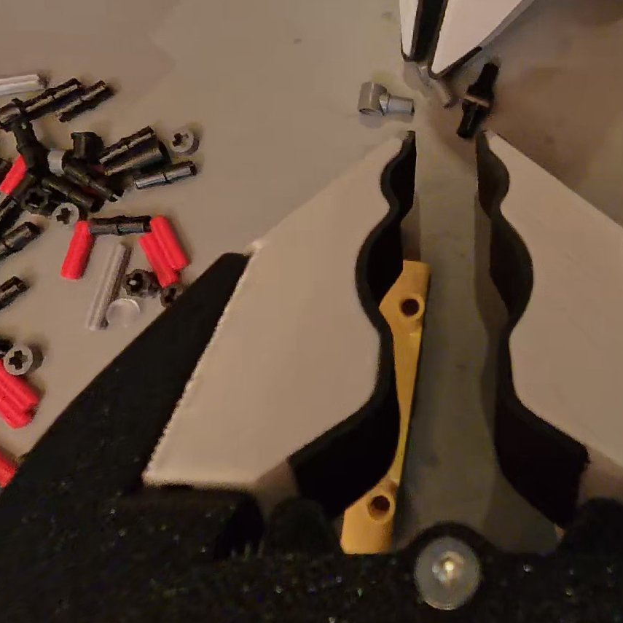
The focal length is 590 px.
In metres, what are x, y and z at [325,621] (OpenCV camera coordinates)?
(0.002, 0.025, 0.056)

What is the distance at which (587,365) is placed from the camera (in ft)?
0.24

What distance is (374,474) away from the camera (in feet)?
0.26

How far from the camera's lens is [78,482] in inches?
2.96

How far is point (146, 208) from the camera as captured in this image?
18.0 centimetres

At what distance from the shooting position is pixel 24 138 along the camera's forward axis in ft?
0.58

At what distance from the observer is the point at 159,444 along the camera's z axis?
0.08 m

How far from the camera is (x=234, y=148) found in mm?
176

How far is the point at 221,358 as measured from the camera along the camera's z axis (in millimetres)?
84

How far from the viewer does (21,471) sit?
77 millimetres

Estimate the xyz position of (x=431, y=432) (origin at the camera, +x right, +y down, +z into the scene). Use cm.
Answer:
(3.4, 3.0, 16.0)
